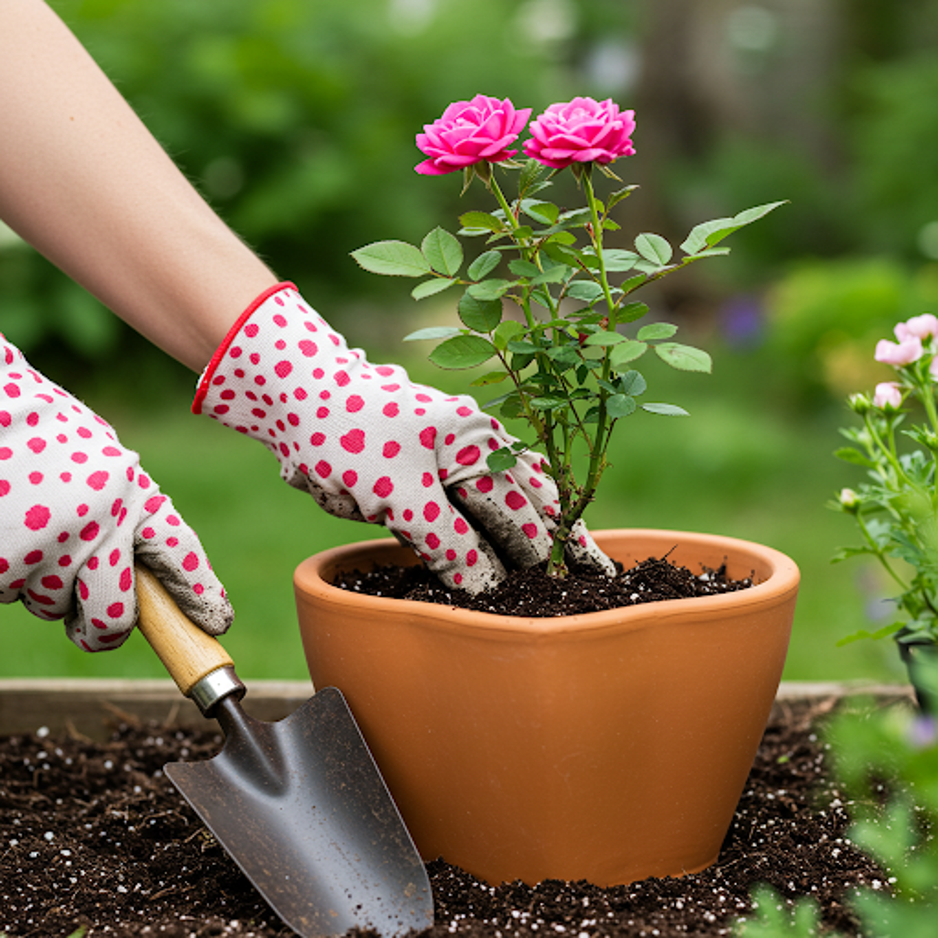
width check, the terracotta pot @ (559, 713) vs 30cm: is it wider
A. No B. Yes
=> A.
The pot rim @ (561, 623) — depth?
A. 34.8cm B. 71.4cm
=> B.
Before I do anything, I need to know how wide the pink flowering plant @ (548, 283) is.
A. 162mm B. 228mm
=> B.
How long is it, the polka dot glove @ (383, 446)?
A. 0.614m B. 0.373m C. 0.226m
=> C.
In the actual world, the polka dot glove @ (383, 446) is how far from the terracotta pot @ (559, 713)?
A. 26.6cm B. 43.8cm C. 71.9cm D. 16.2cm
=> D.
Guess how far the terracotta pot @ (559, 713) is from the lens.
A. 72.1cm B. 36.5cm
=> A.
